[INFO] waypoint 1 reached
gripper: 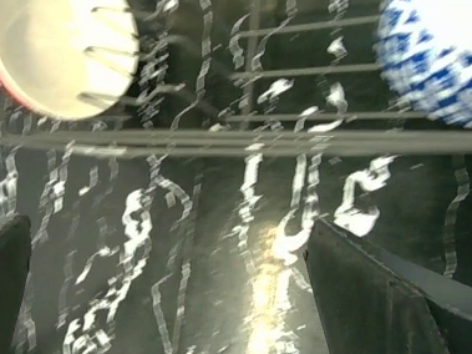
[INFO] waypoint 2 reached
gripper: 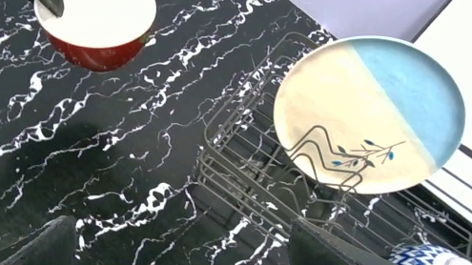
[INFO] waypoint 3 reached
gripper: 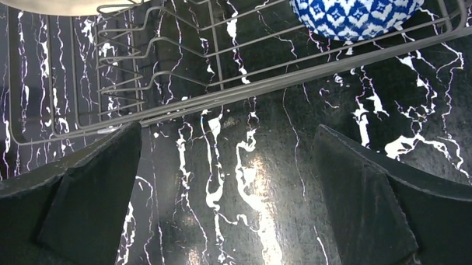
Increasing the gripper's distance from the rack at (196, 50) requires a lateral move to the right.
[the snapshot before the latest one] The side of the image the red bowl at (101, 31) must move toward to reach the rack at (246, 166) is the right.
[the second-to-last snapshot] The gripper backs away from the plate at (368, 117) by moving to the left.
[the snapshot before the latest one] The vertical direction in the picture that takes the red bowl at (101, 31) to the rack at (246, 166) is down.
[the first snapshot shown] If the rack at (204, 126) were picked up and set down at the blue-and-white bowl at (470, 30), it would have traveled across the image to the right.
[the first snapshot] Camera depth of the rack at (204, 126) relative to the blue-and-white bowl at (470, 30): farther.
